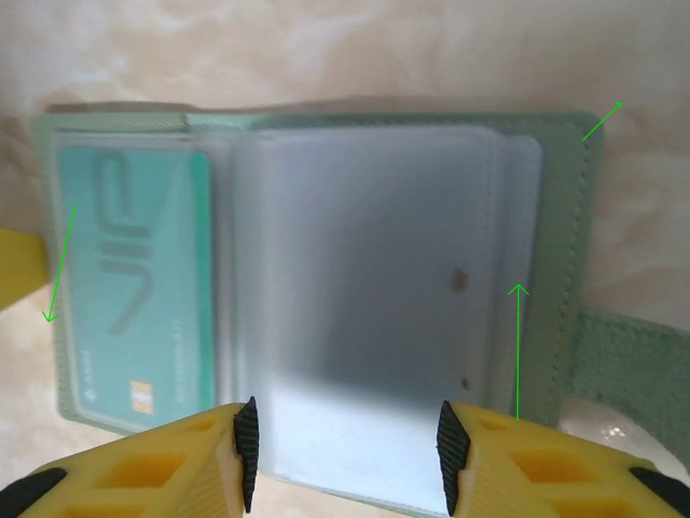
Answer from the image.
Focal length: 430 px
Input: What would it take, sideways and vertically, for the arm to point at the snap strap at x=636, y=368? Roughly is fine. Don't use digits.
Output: Sixty-four millimetres right / eleven millimetres up
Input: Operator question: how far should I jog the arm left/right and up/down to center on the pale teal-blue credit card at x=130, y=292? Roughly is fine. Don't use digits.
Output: Sixty-six millimetres left / eight millimetres up
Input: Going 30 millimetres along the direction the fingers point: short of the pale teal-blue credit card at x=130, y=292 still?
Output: Yes
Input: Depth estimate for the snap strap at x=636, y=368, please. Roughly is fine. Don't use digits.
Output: Ninety-three millimetres
